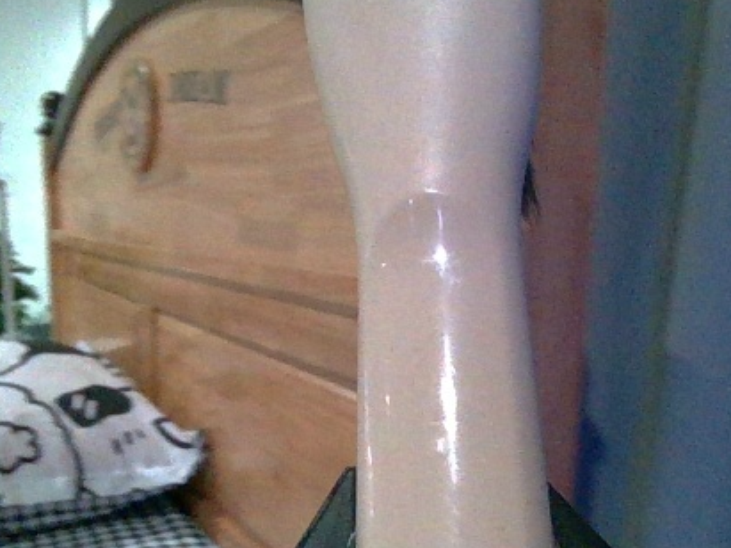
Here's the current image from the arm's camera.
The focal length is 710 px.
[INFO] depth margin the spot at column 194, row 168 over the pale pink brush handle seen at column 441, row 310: 29.5 inches
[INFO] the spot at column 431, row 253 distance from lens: 3.7 inches
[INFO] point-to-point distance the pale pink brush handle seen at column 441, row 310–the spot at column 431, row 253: 0.3 inches
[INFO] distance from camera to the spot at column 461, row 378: 3.3 inches
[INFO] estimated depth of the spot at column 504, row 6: 4.4 inches
